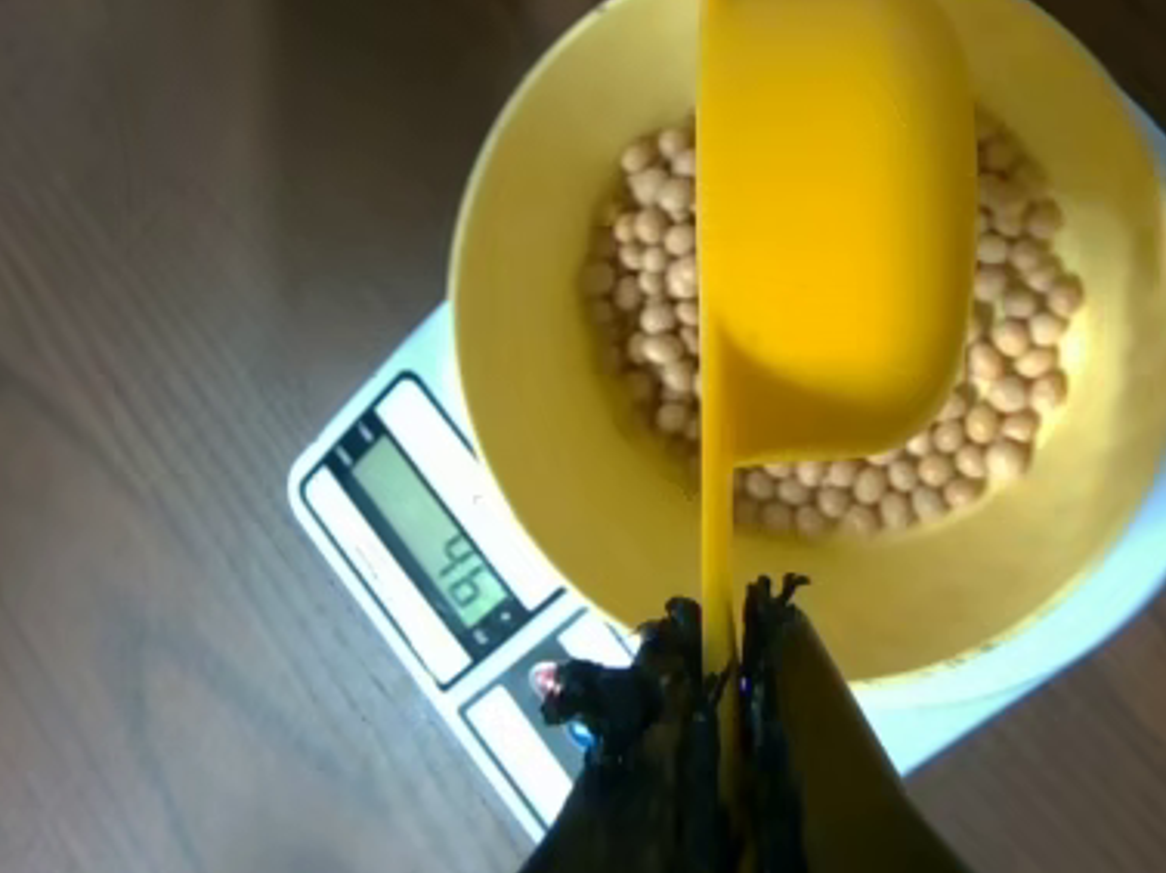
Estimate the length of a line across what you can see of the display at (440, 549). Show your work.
Actual span ≈ 5.2 cm
Edge pixels: (366, 452), (488, 612)
Apparent span = √((488 − 366)² + (612 − 452)²) = 201 px
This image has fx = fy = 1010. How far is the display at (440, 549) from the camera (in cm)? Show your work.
Distance = focal length × actual span ÷ apparent span = 1010 × 5.2 ÷ 201 = 26.1 cm
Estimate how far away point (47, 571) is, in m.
0.319
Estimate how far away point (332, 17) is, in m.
0.274
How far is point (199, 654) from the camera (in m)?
0.303
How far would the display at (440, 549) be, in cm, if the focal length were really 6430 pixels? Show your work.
Distance = focal length × actual span ÷ apparent span = 6430 × 5.2 ÷ 201 = 166.3 cm
